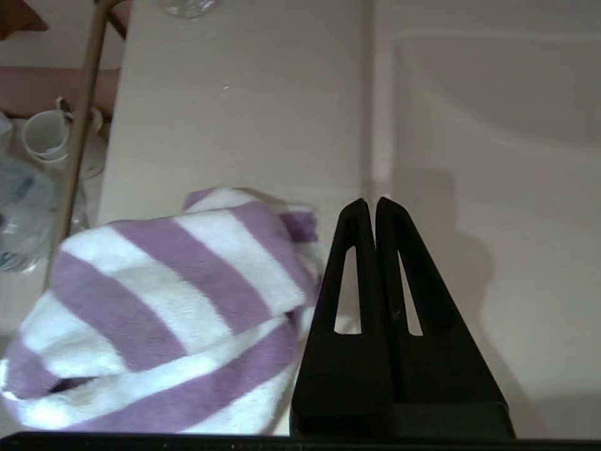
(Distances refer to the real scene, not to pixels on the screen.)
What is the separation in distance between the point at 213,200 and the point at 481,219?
0.245m

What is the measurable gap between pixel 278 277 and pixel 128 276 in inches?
3.41

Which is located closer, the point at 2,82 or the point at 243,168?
the point at 243,168

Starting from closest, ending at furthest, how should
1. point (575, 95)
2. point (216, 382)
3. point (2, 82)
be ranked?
point (216, 382) < point (575, 95) < point (2, 82)

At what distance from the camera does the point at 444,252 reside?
1.176 ft

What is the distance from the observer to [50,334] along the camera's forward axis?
22.0 centimetres

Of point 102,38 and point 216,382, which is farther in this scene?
point 102,38

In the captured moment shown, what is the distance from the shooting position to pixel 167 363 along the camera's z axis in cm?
24.2

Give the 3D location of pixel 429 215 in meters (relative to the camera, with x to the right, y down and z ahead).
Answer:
(0.117, -0.009, 0.362)

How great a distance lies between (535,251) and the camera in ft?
1.189

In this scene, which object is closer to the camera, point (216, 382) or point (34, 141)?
point (216, 382)

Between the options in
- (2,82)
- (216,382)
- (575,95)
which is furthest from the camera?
(2,82)

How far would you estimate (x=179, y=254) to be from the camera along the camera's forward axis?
254mm

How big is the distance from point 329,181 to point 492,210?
161 millimetres

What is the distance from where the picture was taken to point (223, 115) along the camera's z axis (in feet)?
1.215

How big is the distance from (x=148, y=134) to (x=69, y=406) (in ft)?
0.747

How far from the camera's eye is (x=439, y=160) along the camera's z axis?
373mm

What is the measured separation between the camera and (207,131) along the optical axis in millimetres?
368

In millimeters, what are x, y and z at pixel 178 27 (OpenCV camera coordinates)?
(-115, -187, 396)

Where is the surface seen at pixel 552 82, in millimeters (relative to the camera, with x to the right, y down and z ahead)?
(223, -126, 341)

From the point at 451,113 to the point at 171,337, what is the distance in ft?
1.025

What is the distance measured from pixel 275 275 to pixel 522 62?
0.275 meters

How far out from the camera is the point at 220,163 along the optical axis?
0.359m
